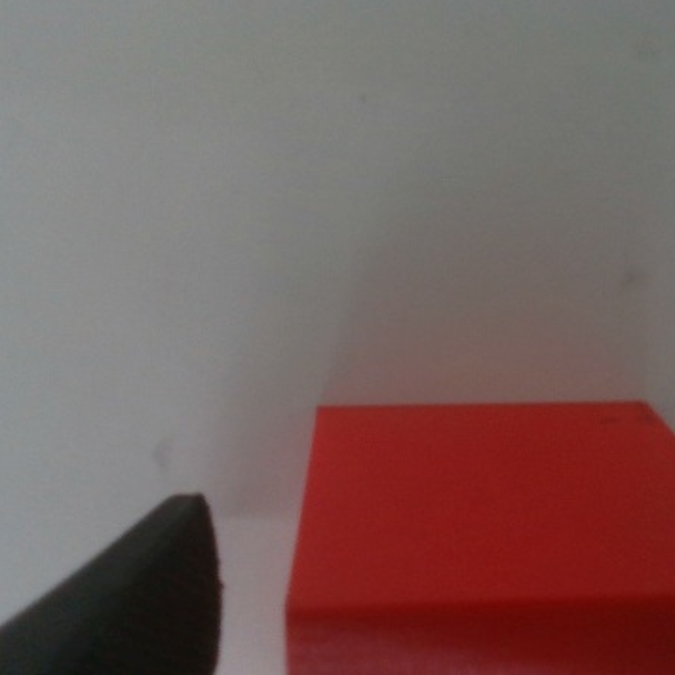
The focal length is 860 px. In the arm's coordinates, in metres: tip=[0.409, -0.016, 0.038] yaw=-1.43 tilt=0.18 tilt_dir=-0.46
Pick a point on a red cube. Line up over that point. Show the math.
Red cube: pixel (535, 533)
Where the gripper would land: (471, 481)
Offset right in the image ~ 0.003 m
Offset up in the image ~ 0.011 m (measured in the arm's xy plane; from this camera angle, the point appears below the landing spot)
Image right, in the arm's axes = (cos(yaw), sin(yaw)) = (cos(-1.43), sin(-1.43)) = (0.140, -0.990)
Image up, in the arm's axes = (-sin(yaw), cos(yaw)) = (0.990, 0.140)
Move = offset right * image right + offset up * image up = 0.003 * (0.140, -0.990) + 0.011 * (0.990, 0.140) = (0.011, -0.001) m
New position = tip + move = (0.409, -0.016) + (0.011, -0.001) = (0.420, -0.017) m
Length of the move = sqrt(0.011**2 + (-0.001)**2) = 0.011 m
Lined up before moving (within 0.02 m)? 0.011 < 0.02, so yes
